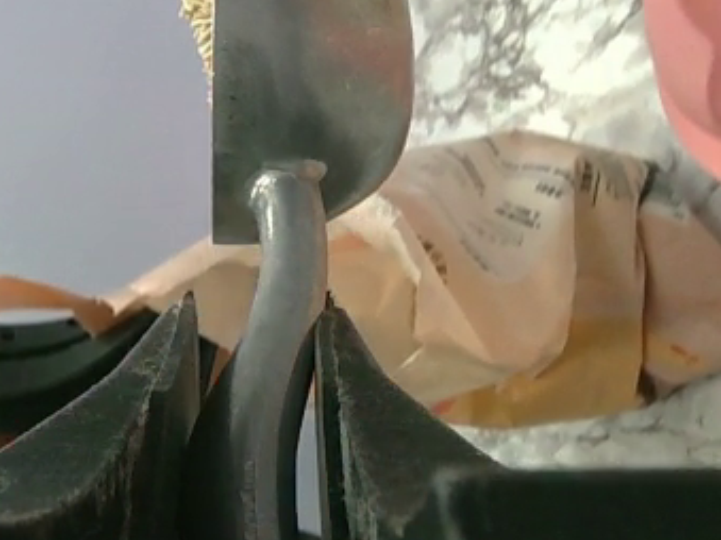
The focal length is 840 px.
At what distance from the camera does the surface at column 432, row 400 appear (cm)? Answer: Maybe 36.3 cm.
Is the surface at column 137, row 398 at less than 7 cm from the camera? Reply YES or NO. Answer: NO.
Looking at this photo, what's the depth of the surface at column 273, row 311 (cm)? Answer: About 13.1 cm.
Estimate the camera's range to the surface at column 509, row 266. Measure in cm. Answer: About 33.5 cm from the camera.
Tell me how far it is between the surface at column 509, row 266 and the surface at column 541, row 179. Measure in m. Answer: roughly 0.048 m
